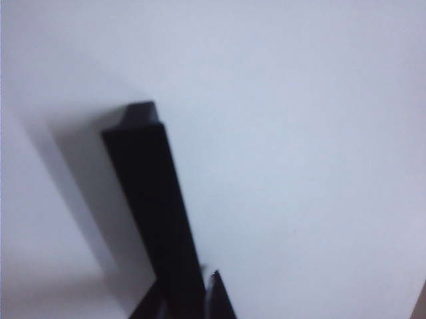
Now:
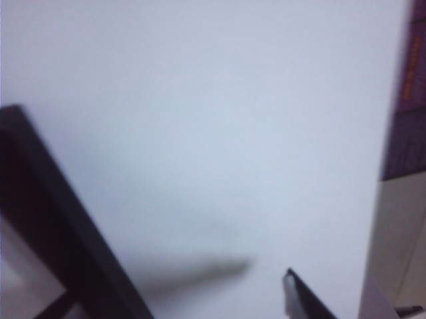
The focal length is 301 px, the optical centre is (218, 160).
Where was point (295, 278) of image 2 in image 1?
on the gripper
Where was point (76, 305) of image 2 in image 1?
on the gripper
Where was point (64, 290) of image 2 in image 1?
on the gripper
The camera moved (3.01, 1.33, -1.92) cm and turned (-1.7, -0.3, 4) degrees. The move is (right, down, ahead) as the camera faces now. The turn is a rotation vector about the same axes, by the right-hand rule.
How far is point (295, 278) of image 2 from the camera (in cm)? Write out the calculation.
In image 1: it moves with the camera, so can't triangulate
Depth by eye ≈ 9.0 cm
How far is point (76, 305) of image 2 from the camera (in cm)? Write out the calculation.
In image 1: it moves with the camera, so can't triangulate
Depth by eye ≈ 8.3 cm
